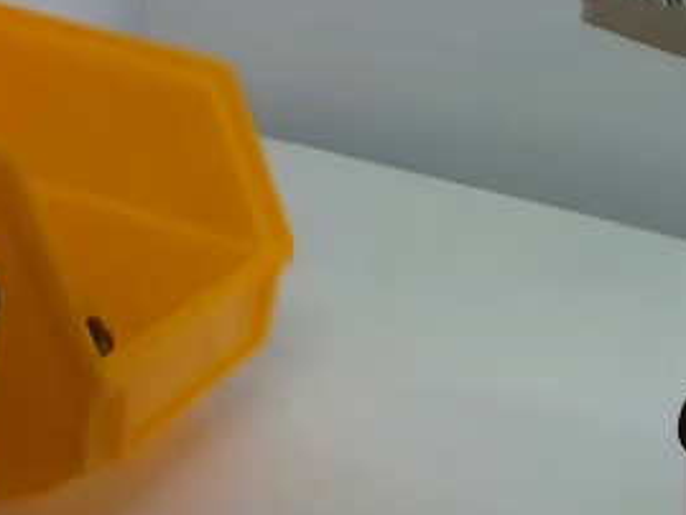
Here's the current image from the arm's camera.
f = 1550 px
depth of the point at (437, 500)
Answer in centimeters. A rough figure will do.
53cm.

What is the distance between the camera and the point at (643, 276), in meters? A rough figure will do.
0.76m.

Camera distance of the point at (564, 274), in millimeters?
747mm.

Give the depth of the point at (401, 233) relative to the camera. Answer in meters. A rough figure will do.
0.76m.

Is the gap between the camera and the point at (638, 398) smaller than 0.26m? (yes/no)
No.

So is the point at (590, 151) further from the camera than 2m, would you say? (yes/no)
No.

